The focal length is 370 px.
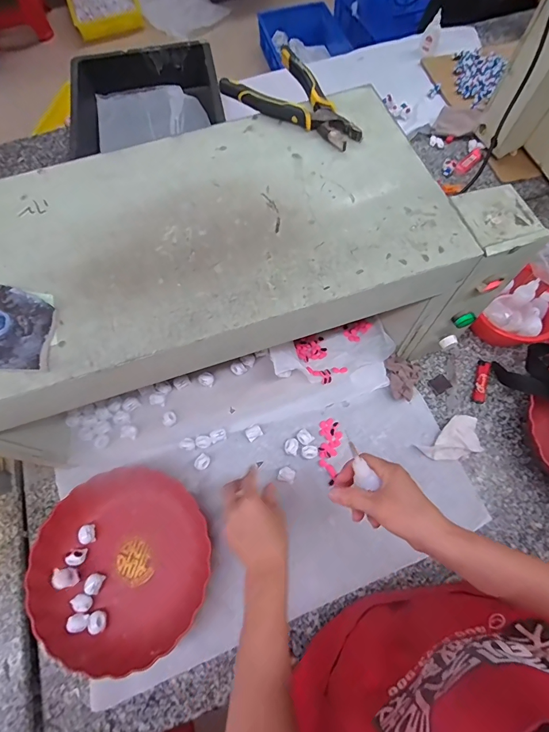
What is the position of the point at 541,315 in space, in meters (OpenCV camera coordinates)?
(0.451, -0.085, 0.621)

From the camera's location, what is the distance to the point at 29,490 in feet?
1.95

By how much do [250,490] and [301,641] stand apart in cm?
22.9

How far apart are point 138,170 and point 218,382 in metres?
0.33

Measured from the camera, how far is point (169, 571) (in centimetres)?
53.5

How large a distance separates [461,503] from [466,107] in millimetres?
914

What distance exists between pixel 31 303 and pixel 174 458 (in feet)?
1.06

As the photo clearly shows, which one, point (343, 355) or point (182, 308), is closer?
point (182, 308)

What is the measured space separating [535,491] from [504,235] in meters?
0.40

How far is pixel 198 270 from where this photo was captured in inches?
15.01

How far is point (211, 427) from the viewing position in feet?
1.98

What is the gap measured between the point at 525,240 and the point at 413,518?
31.3 cm

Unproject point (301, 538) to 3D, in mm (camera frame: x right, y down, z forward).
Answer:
(41, 258, 550)

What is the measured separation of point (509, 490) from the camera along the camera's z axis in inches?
22.28

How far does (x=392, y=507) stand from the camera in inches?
14.66

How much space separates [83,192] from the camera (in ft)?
1.41

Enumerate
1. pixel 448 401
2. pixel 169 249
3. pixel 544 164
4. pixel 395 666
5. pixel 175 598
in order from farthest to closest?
1. pixel 544 164
2. pixel 448 401
3. pixel 175 598
4. pixel 169 249
5. pixel 395 666

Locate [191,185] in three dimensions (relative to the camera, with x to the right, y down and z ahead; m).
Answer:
(-0.096, -0.209, 0.426)

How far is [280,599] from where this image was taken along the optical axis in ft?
1.31

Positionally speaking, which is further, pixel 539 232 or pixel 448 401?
pixel 448 401

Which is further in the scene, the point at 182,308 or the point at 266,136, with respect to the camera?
the point at 266,136

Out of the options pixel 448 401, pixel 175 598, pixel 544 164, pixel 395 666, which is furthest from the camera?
pixel 544 164

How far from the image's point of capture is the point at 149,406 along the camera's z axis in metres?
0.61
